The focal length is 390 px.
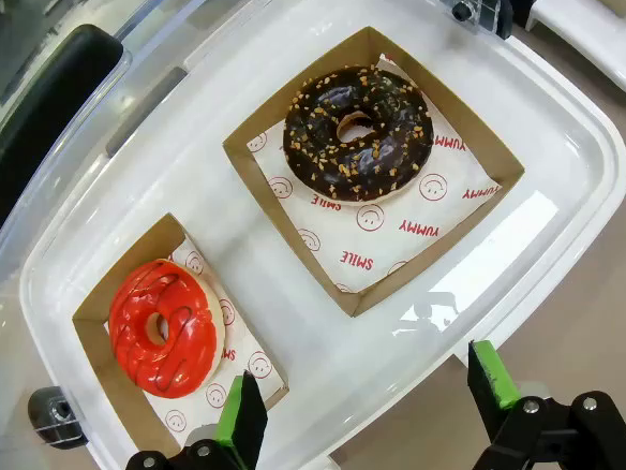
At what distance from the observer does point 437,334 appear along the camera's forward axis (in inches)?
8.65

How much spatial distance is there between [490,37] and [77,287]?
1.247 feet

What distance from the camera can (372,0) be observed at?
266mm

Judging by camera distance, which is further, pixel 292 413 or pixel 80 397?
pixel 80 397

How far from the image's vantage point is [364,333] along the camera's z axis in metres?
0.232

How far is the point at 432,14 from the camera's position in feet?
0.796

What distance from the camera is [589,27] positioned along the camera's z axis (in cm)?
21.7

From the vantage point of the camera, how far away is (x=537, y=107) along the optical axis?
8.66 inches

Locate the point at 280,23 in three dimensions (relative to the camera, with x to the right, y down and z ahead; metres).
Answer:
(-0.028, -0.174, 0.286)

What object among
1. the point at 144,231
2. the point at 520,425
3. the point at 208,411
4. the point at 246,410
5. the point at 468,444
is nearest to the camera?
the point at 520,425

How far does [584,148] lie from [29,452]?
58.6 cm

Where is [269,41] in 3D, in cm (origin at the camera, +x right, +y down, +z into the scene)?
(-3.6, -15.6, 28.5)

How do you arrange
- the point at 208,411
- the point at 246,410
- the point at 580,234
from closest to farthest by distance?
the point at 246,410
the point at 580,234
the point at 208,411

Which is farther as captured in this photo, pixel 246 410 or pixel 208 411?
pixel 208 411

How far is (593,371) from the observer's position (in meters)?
0.198

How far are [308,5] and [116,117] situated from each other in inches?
7.35

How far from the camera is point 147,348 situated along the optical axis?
9.37 inches

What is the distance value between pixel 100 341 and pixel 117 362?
2.1 centimetres

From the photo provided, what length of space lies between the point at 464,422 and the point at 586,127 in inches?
8.09

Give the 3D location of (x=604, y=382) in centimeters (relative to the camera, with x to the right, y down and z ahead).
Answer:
(19.4, 9.9, 19.4)

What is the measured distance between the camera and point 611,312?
0.200 metres

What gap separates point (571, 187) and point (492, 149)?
6.1 cm

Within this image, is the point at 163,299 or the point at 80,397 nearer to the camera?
the point at 163,299
